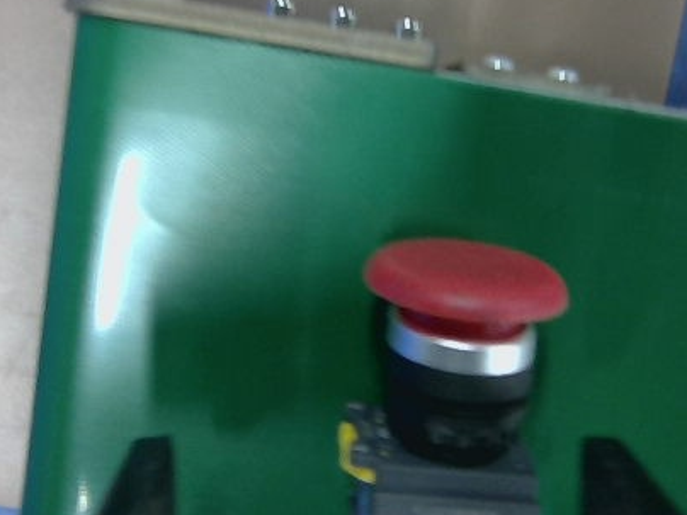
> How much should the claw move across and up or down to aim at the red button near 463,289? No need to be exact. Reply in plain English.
Pointing the fingers straight at the red button near 463,289 calls for a shift of 16mm to the right and 34mm up.
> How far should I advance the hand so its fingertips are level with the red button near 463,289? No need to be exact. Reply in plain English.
Measured along the approach axis, the fingertips are short of the red button near 463,289 by 7mm.
